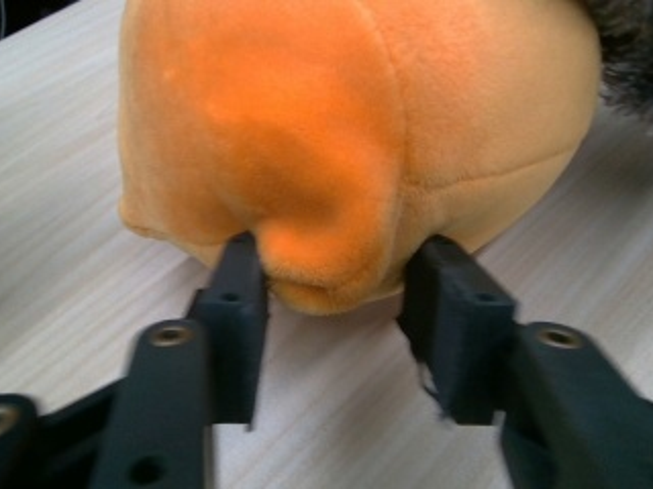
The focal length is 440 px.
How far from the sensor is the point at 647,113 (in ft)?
0.391

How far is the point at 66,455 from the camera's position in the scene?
0.061 meters

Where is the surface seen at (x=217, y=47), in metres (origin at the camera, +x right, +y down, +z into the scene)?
(-0.023, -0.042, 0.093)

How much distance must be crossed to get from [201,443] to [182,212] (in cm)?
7.9

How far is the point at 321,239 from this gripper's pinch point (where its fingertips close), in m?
0.018

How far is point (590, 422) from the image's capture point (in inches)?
2.11

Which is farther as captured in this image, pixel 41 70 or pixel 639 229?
pixel 41 70

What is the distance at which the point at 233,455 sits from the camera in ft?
0.422

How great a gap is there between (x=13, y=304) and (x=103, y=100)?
0.445 feet

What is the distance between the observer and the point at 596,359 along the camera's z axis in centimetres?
6.6

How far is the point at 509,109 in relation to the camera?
9.5cm

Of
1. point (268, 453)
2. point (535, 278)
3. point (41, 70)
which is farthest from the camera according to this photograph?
point (41, 70)

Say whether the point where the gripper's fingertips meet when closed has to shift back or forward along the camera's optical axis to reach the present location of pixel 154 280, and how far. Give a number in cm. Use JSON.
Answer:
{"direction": "forward", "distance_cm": 5.5}

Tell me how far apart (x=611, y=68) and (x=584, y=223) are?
0.063m

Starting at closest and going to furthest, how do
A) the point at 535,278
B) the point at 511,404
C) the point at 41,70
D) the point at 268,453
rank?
the point at 511,404 < the point at 268,453 < the point at 535,278 < the point at 41,70

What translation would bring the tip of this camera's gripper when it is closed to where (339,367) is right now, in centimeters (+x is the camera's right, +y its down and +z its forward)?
(0.1, 3.2, 2.7)

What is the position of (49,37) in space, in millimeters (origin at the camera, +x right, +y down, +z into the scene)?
(-204, -153, 313)

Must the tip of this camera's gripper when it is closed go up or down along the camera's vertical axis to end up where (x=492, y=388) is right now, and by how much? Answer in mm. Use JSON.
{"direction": "down", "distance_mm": 17}

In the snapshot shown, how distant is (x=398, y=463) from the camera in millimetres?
123

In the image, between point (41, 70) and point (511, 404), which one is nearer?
point (511, 404)

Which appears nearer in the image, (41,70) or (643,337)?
(643,337)

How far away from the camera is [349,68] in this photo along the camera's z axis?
8.8cm

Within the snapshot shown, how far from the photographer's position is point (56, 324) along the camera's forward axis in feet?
0.531

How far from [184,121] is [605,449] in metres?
0.095

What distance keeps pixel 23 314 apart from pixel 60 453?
132 mm

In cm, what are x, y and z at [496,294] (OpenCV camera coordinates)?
(2.8, 0.8, 7.5)

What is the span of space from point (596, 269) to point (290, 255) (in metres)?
0.113
